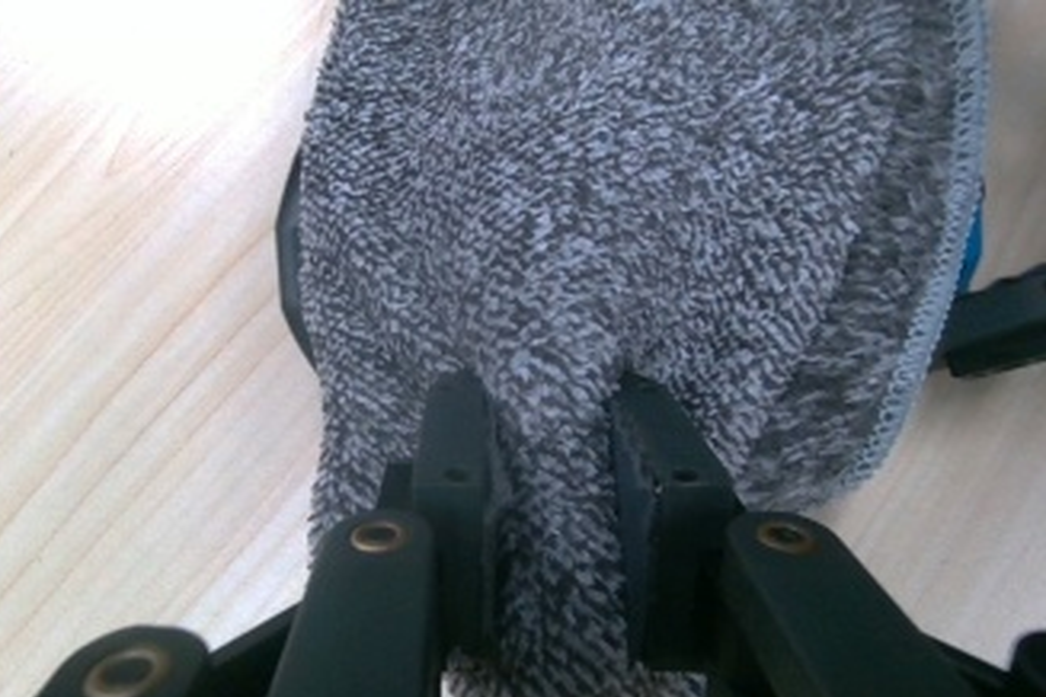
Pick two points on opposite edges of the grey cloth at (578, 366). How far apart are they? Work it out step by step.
Physical size ≈ 10.6 cm
Edge pixels: (315, 366), (926, 366)
Size in pixels = 926 - 315 = 611 px
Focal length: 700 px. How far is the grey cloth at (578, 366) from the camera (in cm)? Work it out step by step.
Depth = focal length · physical size / size in pixels = 700 · 10.6 / 611 = 12.1 cm
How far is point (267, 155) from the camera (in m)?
0.188
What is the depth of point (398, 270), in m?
0.128
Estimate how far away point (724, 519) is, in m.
0.074
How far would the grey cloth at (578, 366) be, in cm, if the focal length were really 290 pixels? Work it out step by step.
Depth = focal length · physical size / size in pixels = 290 · 10.6 / 611 = 5.0 cm
